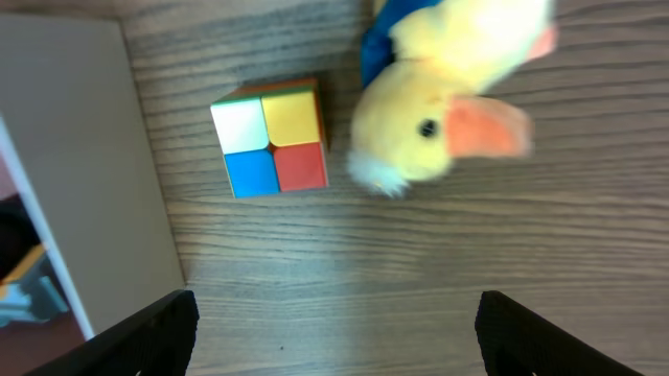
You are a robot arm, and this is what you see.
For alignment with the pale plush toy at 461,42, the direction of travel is right.
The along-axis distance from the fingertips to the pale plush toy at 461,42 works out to 0.068 m.
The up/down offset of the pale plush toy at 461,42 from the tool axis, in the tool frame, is 0.068 m up.
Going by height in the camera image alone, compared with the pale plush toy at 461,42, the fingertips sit lower.
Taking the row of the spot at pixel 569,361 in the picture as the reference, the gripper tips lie above it.
